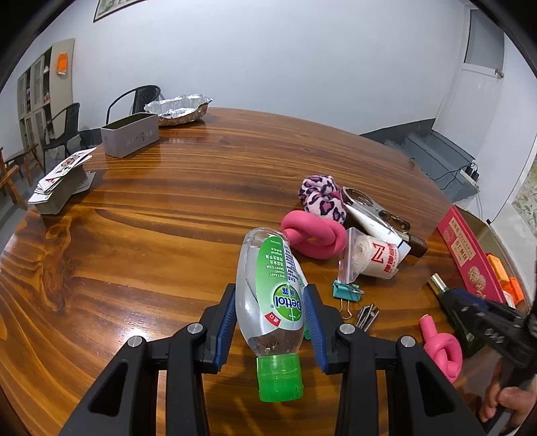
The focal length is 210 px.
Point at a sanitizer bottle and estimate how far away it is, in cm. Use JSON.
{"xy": [267, 294], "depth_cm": 9.4}
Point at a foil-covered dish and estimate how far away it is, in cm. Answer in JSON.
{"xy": [194, 109], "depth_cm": 40.3}
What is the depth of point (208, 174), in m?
0.27
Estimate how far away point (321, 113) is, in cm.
155.4
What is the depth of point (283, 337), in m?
0.09
